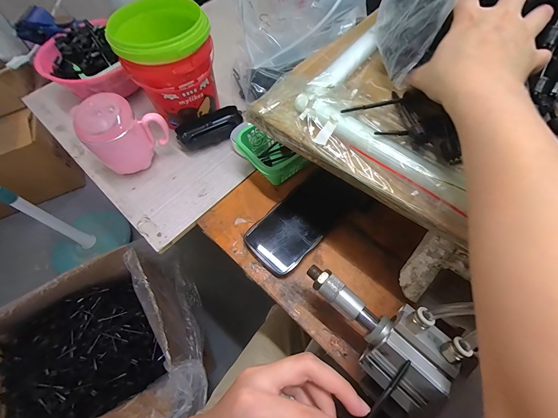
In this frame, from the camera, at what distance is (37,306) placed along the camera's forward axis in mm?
653

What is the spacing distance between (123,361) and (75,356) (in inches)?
4.31

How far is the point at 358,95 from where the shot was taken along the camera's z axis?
0.930 ft

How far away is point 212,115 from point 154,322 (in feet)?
1.48

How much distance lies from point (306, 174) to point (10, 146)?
4.099 ft

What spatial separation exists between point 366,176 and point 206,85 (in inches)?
12.11

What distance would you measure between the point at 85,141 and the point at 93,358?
1.839 ft

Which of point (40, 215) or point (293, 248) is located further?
point (40, 215)

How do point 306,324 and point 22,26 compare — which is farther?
point 22,26

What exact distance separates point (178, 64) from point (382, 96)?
0.27 metres

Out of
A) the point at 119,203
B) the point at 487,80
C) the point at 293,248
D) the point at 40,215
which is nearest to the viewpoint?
the point at 487,80

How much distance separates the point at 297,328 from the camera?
0.55 meters

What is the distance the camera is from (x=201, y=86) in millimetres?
410

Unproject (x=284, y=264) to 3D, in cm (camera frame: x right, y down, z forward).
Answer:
(0.7, 6.9, 32.9)

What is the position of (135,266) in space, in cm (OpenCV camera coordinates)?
(-33.9, 13.5, 62.5)

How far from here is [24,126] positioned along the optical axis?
0.99 meters

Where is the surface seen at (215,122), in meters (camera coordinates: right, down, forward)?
(-0.111, -0.151, 0.462)

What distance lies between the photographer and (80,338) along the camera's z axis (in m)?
0.64

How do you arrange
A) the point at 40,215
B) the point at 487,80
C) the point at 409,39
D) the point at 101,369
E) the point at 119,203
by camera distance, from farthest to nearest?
the point at 40,215, the point at 101,369, the point at 119,203, the point at 409,39, the point at 487,80

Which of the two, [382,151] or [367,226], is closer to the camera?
[382,151]

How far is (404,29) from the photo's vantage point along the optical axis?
10.39 inches

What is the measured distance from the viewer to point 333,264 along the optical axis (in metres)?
0.34

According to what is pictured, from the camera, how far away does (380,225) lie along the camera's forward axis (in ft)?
1.18
